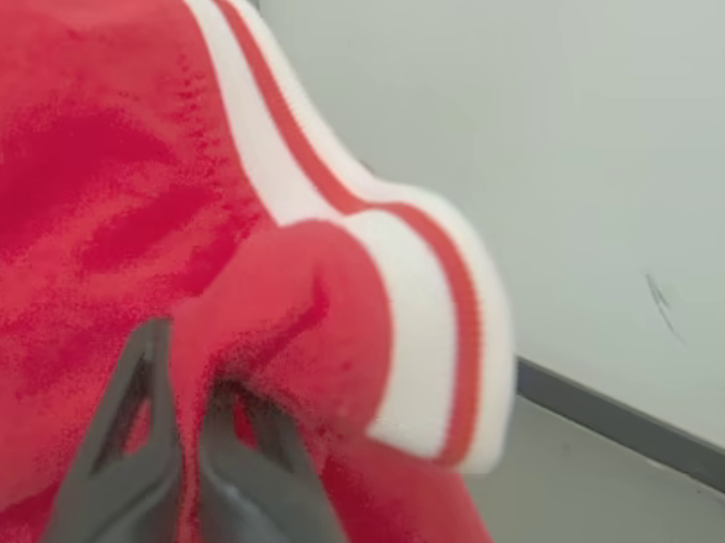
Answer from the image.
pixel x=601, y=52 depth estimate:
840 millimetres.
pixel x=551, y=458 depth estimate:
999 millimetres.
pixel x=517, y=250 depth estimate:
956 millimetres.
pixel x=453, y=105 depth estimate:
966 millimetres.
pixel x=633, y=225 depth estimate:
862 millimetres.
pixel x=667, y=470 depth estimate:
905 millimetres.
